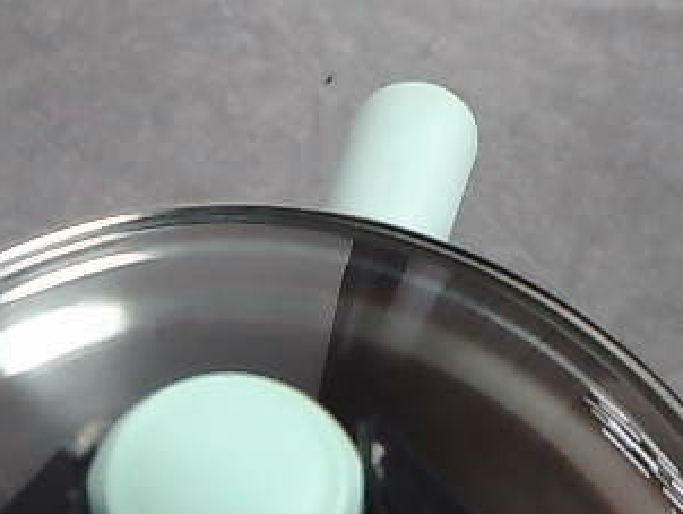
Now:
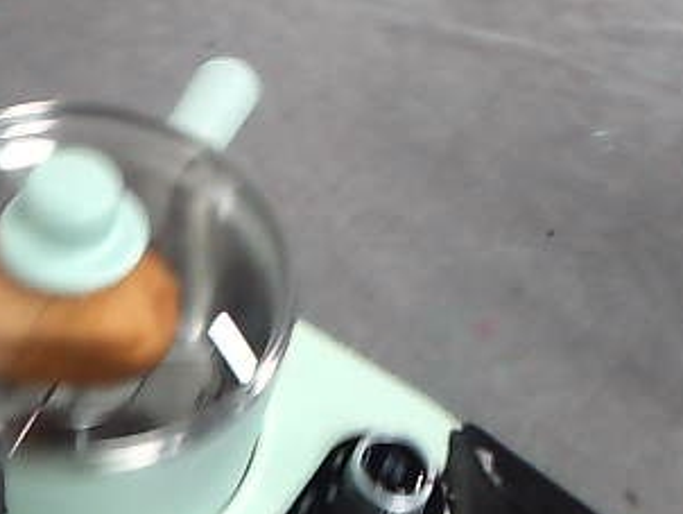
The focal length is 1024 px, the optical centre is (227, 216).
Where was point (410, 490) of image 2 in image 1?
out of view
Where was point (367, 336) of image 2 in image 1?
out of view
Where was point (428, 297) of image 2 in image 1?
out of view
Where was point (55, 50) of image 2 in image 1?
[107, 118]
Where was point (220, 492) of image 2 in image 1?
out of view
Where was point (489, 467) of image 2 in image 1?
on the gripper
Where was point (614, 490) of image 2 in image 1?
out of view
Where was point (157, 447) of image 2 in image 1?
out of view
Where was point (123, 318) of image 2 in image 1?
out of view
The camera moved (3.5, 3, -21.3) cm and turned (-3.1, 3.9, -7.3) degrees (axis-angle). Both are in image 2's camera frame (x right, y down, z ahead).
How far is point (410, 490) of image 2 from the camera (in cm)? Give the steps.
Match in image 1: out of view, so can't triangulate
Estimated depth ≈ 38.9 cm
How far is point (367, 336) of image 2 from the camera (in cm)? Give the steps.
Match in image 1: out of view, so can't triangulate
Estimated depth ≈ 52.7 cm
